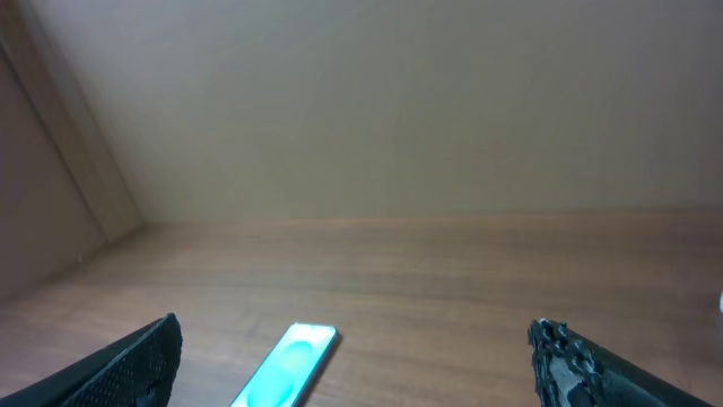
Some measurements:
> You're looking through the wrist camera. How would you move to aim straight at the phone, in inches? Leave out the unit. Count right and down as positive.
[-3.2, +10.0]
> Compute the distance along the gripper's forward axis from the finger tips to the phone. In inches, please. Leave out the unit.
7.5
